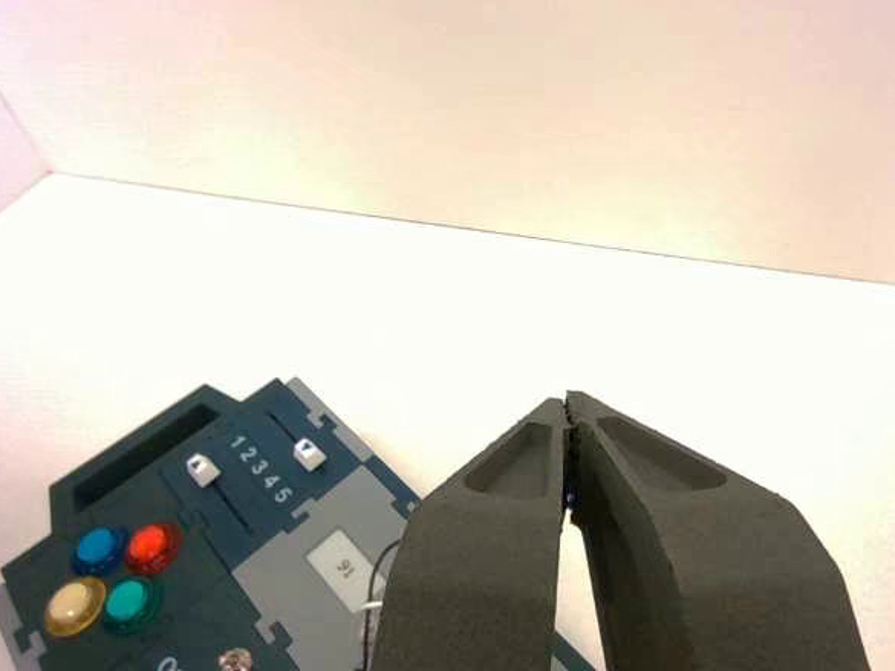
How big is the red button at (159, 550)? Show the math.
Real size ≈ 3.0 cm
Edges: (127, 550), (178, 550)
Size in pixels = 178 - 127 = 51 px
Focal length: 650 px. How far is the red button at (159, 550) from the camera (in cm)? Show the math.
Distance from the camera = focal length · real size / size in pixels = 650 · 3.0 / 51 = 38.2 cm
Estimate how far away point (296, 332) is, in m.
0.641
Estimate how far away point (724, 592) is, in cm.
7.0
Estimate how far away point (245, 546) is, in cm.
40.4
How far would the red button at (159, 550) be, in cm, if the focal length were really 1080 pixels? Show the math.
Distance from the camera = focal length · real size / size in pixels = 1080 · 3.0 / 51 = 63.5 cm
